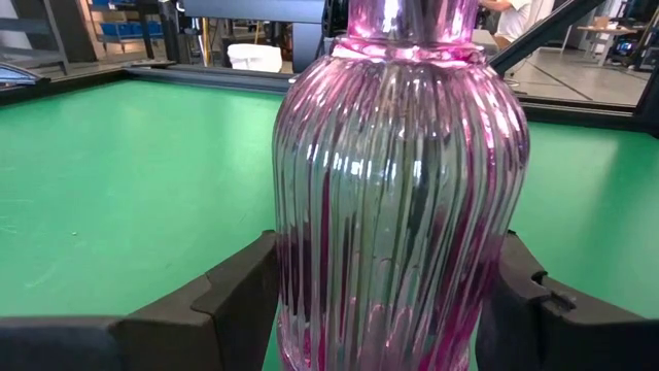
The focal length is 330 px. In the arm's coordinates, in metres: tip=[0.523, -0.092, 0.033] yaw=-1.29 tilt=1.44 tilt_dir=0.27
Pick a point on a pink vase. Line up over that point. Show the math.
Pink vase: pixel (395, 196)
Going straight down, the gripper lands at: (349, 339)
Error right in the picture ≈ 0.001 m
Error up in the picture ≈ -0.029 m, ignoring height (the point only appears above the landing spot because of the viewpoint)
Picture right, in the arm's axes = (cos(yaw), sin(yaw)) = (cos(-1.29), sin(-1.29)) = (0.277, -0.961)
Picture up, in the arm's axes = (-sin(yaw), cos(yaw)) = (0.961, 0.277)
Move = error right × picture right + error up × picture up = 0.001 × (0.277, -0.961) + (-0.029) × (0.961, 0.277) = (-0.028, -0.009) m
Goal = tip + move = (0.523, -0.092) + (-0.028, -0.009) = (0.495, -0.101) m
Length of the move = √((-0.028)² + (-0.009)²) = 0.029 m
Lined up to begin with (within 0.02 m)? 0.029 ≥ 0.02, so no
